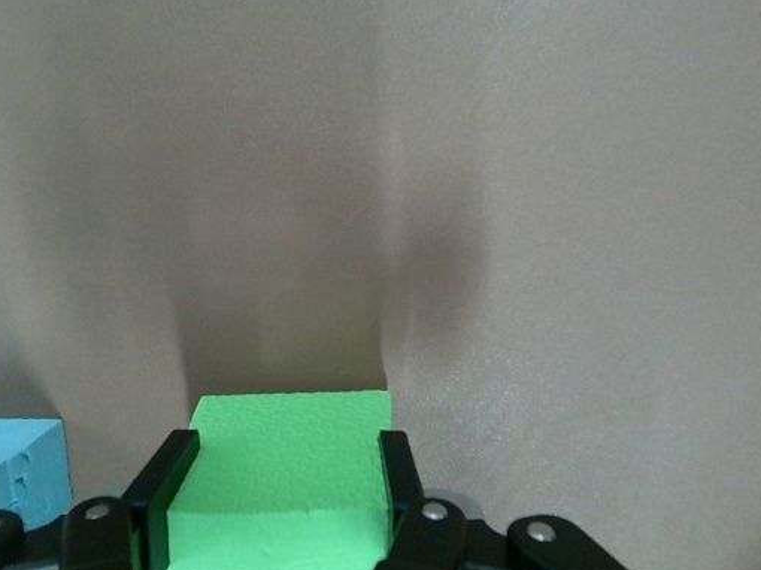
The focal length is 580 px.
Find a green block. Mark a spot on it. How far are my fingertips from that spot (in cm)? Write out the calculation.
Where the fingertips would meet: at (286, 481), depth ≈ 16.4 cm
Green block: at (279, 506), depth ≈ 12.9 cm
Ahead = object depth - fingertip depth = 12.9 - 16.4 = -3.5 cm
Right of the fingertips ≈ 0.1 cm
Down from the fingertips ≈ -0.8 cm
Total distance = √(ahead² + right² + down²) = √((-3.5)² + 0.1² + (-0.8)²) = 3.6 cm
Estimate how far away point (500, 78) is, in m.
0.167
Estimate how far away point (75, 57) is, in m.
0.180
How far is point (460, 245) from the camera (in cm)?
17.6
